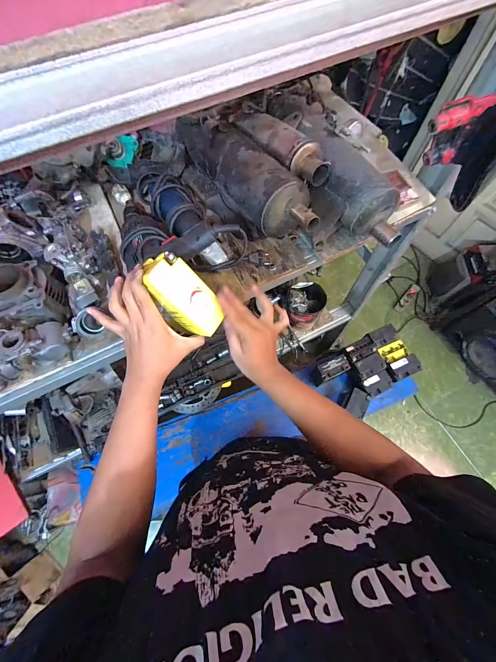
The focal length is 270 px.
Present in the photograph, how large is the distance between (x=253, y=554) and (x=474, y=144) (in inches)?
23.00

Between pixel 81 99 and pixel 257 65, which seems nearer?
pixel 81 99

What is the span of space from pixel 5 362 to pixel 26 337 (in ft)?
0.172

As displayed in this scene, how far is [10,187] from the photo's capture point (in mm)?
623

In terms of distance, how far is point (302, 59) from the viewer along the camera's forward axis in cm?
23.2

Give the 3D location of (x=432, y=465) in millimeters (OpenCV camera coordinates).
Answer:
(896, 655, 1336)

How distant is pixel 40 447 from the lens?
0.957m

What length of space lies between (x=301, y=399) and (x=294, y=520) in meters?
0.210

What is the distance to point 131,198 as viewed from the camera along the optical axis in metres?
0.647

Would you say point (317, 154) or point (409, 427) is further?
point (409, 427)

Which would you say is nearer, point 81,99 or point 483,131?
point 81,99

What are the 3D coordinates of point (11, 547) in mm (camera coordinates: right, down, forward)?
(-1001, 914, 1162)

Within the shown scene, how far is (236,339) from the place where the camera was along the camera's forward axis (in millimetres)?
450

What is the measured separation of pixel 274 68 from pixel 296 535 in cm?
39.9

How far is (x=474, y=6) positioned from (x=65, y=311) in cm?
68.8

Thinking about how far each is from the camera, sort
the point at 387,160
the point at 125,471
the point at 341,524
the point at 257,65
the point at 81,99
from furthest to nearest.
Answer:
the point at 387,160, the point at 125,471, the point at 341,524, the point at 257,65, the point at 81,99

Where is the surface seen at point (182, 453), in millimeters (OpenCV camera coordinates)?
(-238, 446, 997)

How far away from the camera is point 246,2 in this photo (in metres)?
0.209

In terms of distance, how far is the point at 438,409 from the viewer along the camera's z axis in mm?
1480

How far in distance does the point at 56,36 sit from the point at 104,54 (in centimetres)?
3.6

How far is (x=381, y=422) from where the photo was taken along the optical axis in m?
1.440

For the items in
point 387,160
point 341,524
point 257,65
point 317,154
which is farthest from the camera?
point 387,160

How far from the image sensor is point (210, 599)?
21.2 cm
